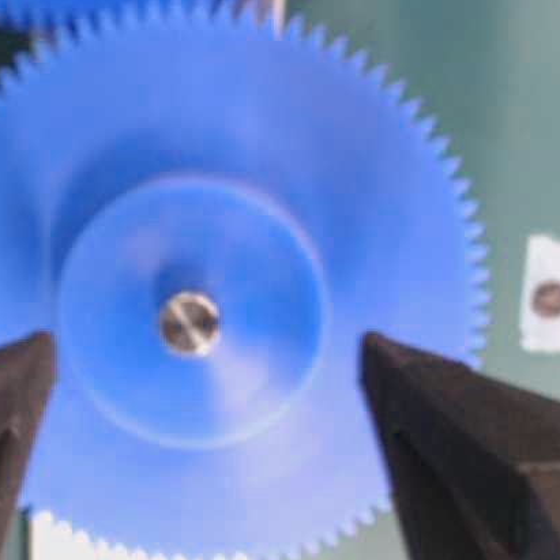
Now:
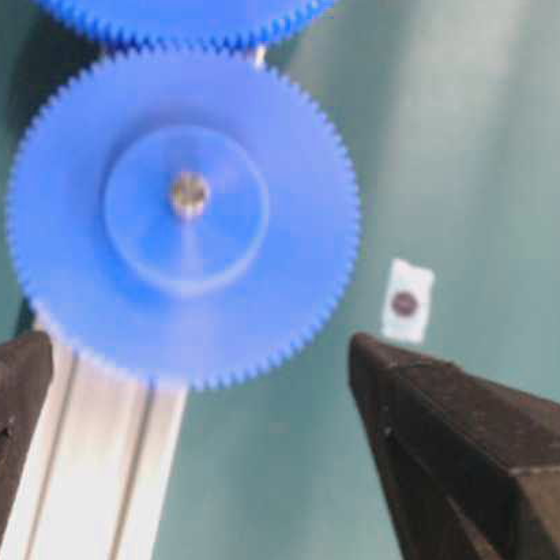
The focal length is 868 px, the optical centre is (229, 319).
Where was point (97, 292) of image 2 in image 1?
[84, 455]
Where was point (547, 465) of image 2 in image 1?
on the gripper
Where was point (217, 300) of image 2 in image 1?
[267, 441]
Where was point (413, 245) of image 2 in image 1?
[558, 209]
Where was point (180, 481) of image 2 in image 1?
out of view
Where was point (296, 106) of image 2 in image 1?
[352, 95]
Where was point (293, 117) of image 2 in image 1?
[349, 116]
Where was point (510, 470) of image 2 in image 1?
on the gripper
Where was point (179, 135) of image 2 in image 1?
[158, 206]
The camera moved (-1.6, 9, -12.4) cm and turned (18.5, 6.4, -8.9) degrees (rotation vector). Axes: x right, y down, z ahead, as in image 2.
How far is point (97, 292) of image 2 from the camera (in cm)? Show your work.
Same point in image 1: (84, 455)
Lens distortion: small
With the camera's turn undone = (84, 455) rotated by (-18.5, -6.4, 8.9) degrees = (-86, 740)
Parallax in y = 740 - 292 = 448 px
Pixels from centre = 740 - 319 = 421 px
Depth = (focal length * move down - pixels from centre * move ahead) / parallax = (868 * 9 - 421 * (-12.4)) / 448 = (7812 - (-5220.4)) / 448 = 13032.4 / 448 = 29.1 cm
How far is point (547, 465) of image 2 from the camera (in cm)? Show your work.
Same point in image 1: it moves with the camera, so can't triangulate
Depth ≈ 9.1 cm
